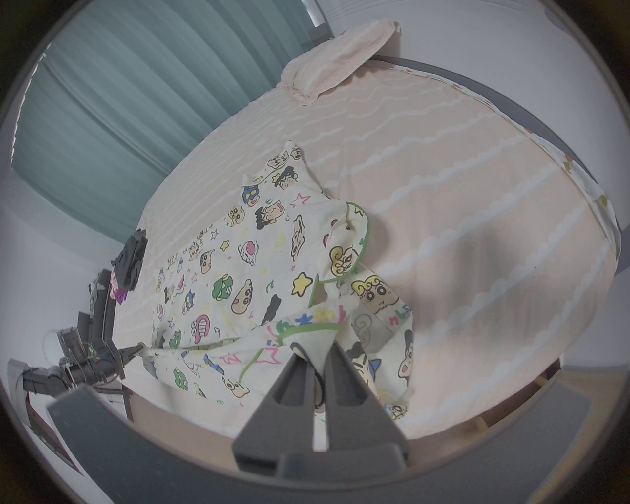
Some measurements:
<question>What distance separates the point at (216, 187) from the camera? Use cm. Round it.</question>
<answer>43 cm.</answer>
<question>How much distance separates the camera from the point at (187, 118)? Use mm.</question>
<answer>925 mm.</answer>
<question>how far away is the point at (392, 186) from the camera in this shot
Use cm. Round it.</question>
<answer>20 cm.</answer>
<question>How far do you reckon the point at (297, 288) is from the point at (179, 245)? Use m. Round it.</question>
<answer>0.43 m.</answer>
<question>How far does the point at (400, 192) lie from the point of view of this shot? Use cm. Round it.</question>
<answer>19 cm.</answer>
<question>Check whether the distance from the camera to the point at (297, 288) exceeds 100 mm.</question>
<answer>Yes.</answer>
